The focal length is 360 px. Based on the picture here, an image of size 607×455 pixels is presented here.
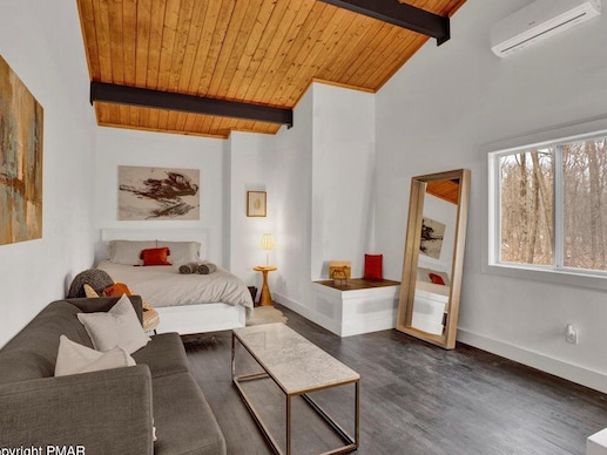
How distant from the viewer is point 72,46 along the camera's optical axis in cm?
305

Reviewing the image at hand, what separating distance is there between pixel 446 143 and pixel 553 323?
208 centimetres

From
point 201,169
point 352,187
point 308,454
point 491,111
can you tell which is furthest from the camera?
point 201,169

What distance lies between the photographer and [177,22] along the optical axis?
370 cm

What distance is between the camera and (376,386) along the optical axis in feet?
9.42

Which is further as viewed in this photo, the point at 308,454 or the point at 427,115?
the point at 427,115

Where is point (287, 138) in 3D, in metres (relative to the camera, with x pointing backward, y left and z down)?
(-5.79, 0.26, -1.41)

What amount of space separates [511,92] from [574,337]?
7.26 feet

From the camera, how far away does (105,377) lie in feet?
4.15

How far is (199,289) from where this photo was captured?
4.18m

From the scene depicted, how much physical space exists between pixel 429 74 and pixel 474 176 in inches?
56.0

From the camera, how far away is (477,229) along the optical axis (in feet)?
12.2

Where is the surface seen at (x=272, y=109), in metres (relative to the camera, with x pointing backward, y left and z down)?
(-5.49, 0.46, -1.78)

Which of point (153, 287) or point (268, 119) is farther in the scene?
point (268, 119)

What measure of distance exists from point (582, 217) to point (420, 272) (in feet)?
5.64

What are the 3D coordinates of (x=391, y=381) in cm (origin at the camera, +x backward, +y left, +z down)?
(-295, -72, 125)

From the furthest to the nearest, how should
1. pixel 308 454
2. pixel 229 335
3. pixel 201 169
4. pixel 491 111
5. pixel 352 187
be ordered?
pixel 201 169
pixel 352 187
pixel 229 335
pixel 491 111
pixel 308 454

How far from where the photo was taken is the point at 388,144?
4.88m

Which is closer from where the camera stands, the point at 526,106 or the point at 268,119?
the point at 526,106

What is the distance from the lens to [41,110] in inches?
84.9

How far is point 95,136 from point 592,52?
240 inches

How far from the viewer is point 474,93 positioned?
3712 millimetres

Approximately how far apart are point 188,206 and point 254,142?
1597 mm
